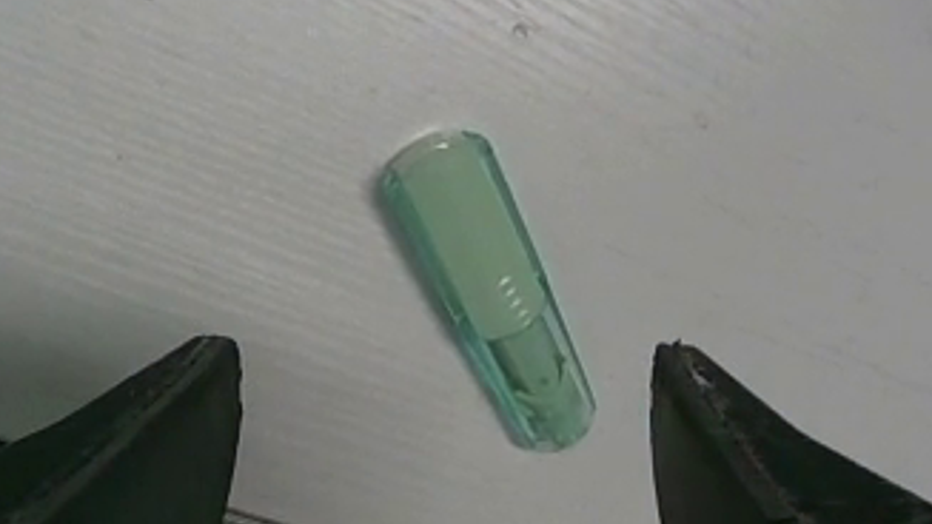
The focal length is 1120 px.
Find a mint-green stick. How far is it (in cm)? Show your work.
Pixel: (488, 283)
Opposite edges: (416, 138), (570, 446)
Apparent span = √((570 − 416)² + (446 − 138)²) = 344 px
Real span ≈ 8.7 cm
Depth = focal length × real span ÷ apparent span = 1120 × 8.7 ÷ 344 = 28.3 cm
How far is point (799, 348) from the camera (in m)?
0.308
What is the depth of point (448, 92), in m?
0.266
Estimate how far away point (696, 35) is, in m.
0.282
